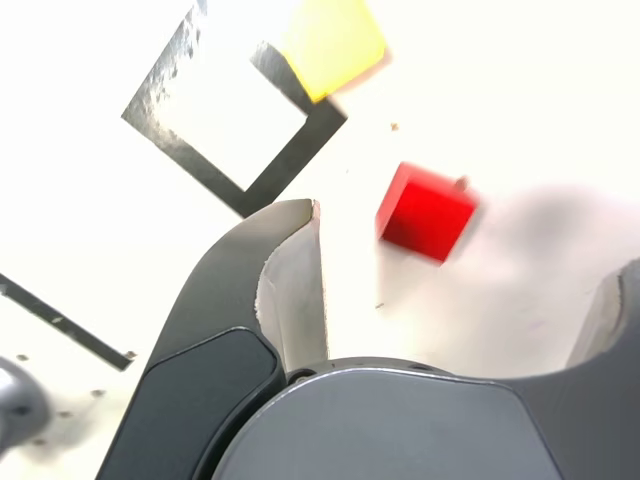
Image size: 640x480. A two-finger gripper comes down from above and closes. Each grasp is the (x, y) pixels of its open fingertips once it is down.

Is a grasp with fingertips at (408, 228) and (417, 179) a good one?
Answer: No

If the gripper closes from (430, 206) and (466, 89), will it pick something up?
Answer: No

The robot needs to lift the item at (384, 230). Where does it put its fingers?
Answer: [[383, 247], [464, 164]]

